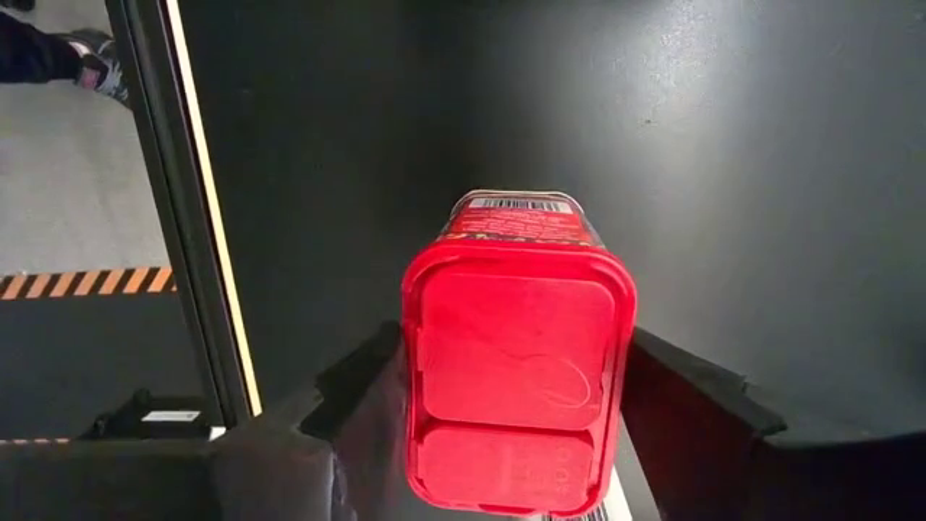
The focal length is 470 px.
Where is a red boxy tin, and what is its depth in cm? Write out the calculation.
Pixel: (518, 295)
Edge pixels: (409, 349), (626, 357)
Apparent size = √((626 − 409)² + (357 − 349)²) = 217 px
Physical size ≈ 4.4 cm
Distance from the camera = focal length × physical size / apparent size = 470 × 4.4 / 217 = 9.5 cm
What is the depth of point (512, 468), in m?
0.10
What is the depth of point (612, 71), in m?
0.16
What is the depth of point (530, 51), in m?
0.16
